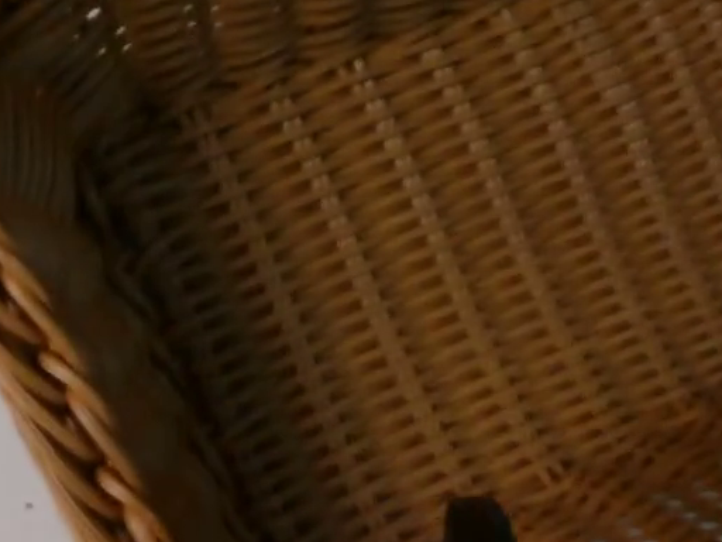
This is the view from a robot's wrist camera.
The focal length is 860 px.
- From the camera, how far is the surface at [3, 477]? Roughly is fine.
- 8 in
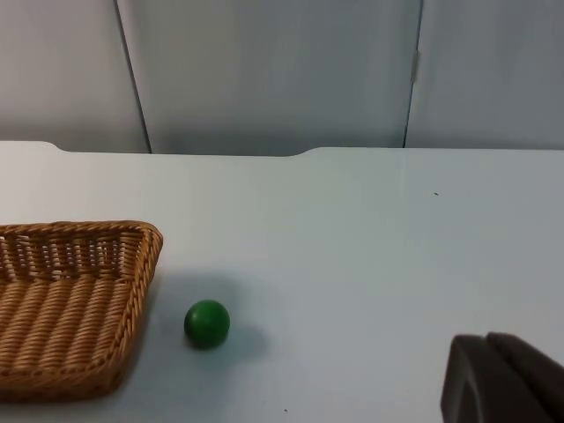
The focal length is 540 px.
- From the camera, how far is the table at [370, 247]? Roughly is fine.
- 24 in
